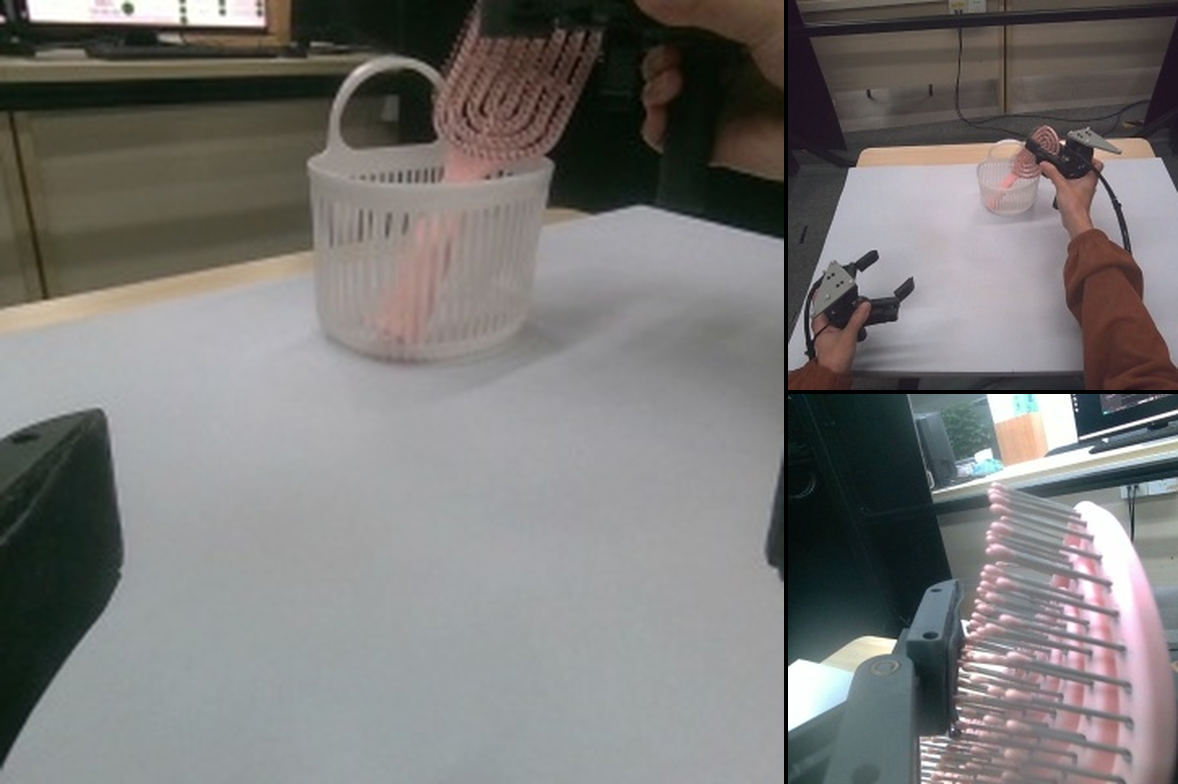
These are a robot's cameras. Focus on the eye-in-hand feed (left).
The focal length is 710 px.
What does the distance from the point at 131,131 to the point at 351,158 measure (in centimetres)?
124.0

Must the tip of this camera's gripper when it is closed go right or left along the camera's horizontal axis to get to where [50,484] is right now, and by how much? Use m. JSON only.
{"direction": "left", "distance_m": 0.044}

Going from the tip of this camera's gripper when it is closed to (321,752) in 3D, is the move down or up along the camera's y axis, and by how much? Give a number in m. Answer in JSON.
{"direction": "down", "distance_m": 0.084}

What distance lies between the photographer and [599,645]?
0.21 metres

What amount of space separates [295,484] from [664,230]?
18.54 inches

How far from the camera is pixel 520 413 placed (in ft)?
1.09

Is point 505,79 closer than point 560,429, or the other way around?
point 560,429

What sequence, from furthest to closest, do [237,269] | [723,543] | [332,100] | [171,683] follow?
1. [332,100]
2. [237,269]
3. [723,543]
4. [171,683]

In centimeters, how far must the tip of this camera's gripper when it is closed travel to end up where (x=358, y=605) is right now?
12.5

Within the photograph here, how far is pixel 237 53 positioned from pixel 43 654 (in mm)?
1710

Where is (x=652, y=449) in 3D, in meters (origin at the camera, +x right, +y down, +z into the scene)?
(0.113, 0.025, 0.311)

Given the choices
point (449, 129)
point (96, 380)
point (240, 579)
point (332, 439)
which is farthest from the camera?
point (449, 129)

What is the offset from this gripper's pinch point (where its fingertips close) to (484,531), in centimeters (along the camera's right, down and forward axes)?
(2.7, 4.3, 14.3)

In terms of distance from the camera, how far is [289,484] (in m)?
0.28

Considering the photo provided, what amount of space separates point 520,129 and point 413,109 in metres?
1.28

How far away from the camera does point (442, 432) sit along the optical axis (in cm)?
31.4

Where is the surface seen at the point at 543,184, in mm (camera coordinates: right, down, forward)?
(78, -107, 367)

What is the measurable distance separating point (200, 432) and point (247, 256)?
1.48 meters

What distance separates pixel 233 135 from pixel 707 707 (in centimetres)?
158.6

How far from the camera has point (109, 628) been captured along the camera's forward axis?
0.21 meters

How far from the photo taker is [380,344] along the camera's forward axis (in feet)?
1.21

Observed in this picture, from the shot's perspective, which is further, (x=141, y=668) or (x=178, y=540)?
(x=178, y=540)

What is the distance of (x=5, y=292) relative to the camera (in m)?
1.39

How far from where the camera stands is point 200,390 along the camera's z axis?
1.107ft

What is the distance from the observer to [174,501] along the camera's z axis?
0.26 metres

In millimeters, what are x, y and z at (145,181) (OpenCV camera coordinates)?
(-525, -448, 1490)
